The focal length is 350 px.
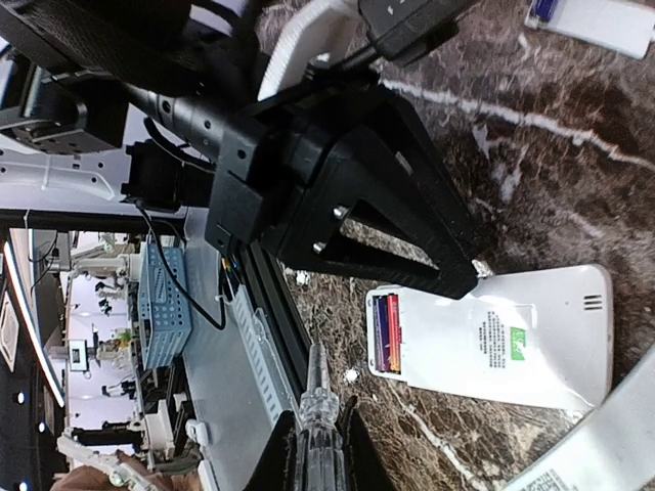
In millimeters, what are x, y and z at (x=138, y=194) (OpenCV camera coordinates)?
(-207, -59, 366)

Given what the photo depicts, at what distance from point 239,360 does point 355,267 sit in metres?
0.32

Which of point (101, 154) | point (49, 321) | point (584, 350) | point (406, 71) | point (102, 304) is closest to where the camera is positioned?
point (584, 350)

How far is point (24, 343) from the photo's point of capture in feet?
12.72

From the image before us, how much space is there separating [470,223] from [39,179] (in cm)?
39.8

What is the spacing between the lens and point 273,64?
0.356 ft

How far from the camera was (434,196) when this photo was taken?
0.14 m

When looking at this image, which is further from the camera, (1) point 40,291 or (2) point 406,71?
(1) point 40,291

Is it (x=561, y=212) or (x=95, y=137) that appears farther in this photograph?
(x=95, y=137)

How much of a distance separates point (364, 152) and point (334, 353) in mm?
184

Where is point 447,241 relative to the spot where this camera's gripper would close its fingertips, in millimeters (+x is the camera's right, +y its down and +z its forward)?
(47, -54, 28)

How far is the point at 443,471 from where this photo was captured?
16.0 cm

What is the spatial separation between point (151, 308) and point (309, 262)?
576 mm

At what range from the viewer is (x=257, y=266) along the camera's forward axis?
37.9 cm

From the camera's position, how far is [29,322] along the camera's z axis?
3930 millimetres

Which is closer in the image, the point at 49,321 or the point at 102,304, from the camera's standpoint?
the point at 49,321

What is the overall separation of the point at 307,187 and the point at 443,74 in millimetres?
123

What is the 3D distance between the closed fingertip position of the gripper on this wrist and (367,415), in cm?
14.4

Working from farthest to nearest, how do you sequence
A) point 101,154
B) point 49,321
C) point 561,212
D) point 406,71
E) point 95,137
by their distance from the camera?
1. point 49,321
2. point 101,154
3. point 406,71
4. point 95,137
5. point 561,212

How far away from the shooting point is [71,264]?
2.518 ft

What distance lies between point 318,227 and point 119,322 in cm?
366.3

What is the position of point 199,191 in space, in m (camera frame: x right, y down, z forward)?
(-0.152, -0.070, 0.430)

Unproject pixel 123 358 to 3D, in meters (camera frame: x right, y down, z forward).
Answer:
(-1.757, 1.014, 2.729)

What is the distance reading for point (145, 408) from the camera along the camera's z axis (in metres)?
2.69

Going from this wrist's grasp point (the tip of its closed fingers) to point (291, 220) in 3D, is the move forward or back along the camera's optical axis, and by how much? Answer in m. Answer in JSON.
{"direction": "forward", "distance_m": 0.033}

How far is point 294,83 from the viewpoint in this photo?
0.385 feet

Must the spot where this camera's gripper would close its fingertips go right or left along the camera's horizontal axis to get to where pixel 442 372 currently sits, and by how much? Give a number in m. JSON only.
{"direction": "right", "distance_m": 0.059}
